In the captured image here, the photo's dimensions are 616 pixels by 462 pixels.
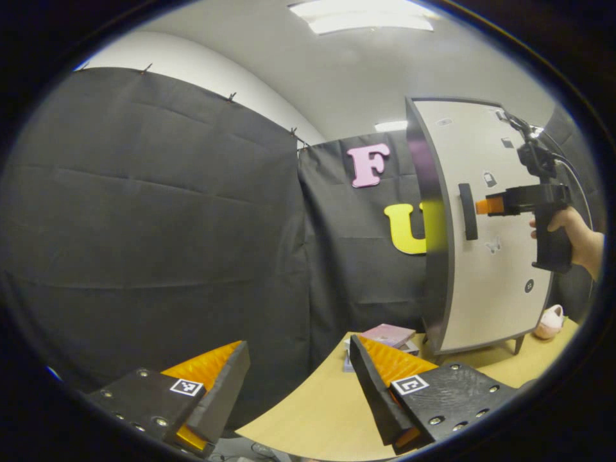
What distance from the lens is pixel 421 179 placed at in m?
0.678

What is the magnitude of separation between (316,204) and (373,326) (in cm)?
91.7

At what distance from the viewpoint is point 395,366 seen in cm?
9.0

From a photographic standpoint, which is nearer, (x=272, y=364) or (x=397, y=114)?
(x=272, y=364)

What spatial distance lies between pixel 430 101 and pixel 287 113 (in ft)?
7.813

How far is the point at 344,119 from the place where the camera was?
2.854 metres

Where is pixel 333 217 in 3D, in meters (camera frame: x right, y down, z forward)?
(0.155, -0.095, 1.240)

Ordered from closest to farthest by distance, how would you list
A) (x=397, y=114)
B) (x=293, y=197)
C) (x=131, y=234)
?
1. (x=131, y=234)
2. (x=293, y=197)
3. (x=397, y=114)

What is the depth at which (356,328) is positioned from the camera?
3.443 ft

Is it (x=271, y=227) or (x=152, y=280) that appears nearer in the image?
(x=152, y=280)

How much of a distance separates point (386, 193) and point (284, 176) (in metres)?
0.651

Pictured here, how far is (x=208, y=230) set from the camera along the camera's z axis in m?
0.753

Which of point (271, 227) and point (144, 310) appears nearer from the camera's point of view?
point (144, 310)

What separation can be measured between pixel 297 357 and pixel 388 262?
32.89 inches

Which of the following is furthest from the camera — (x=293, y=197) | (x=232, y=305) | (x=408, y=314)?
(x=293, y=197)

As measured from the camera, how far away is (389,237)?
3.562ft

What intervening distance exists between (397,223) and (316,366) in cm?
117.7

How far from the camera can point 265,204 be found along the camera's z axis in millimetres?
1066

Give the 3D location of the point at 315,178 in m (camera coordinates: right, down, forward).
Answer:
(0.054, -0.414, 1.369)

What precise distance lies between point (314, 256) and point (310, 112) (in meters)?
2.719

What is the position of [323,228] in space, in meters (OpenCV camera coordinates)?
(0.096, -0.020, 1.242)

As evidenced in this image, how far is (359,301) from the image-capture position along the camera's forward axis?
107.1cm

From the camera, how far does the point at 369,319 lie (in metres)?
1.029
